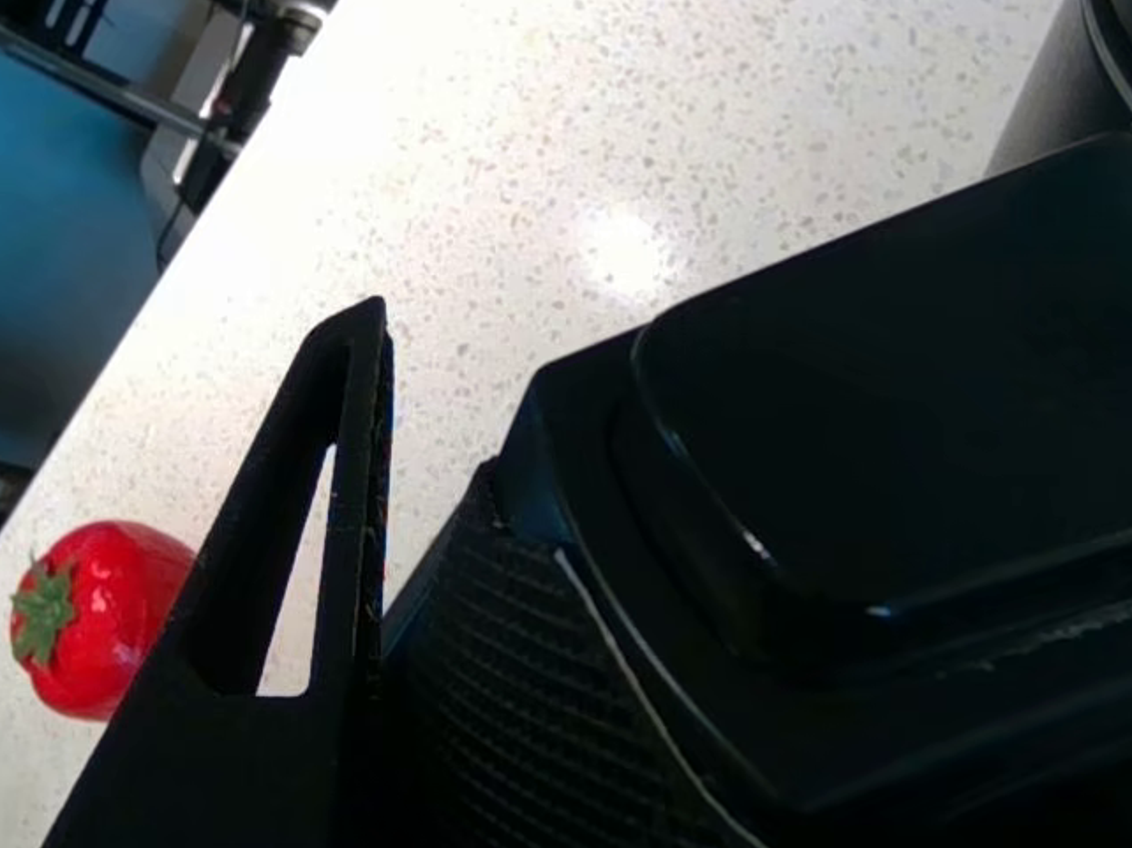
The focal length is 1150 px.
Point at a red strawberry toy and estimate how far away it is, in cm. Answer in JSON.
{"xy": [97, 619], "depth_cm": 42.1}
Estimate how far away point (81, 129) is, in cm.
173.7
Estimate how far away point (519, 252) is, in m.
0.429
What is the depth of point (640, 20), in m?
0.424
